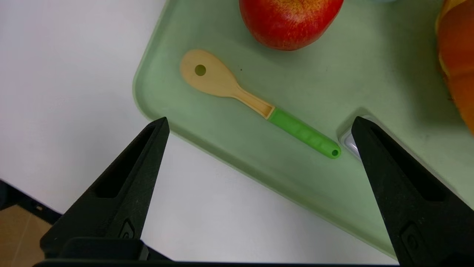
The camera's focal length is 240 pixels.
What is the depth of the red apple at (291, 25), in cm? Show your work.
True size ~ 5.9 cm
Edges: (245, 25), (329, 25)
Size in the image = 329 - 245 = 84 px
Distance from the camera = focal length * true size / size in the image = 240 * 5.9 / 84 = 16.9 cm
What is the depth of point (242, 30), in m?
0.223
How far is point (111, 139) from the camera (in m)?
0.262
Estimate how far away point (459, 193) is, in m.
0.221
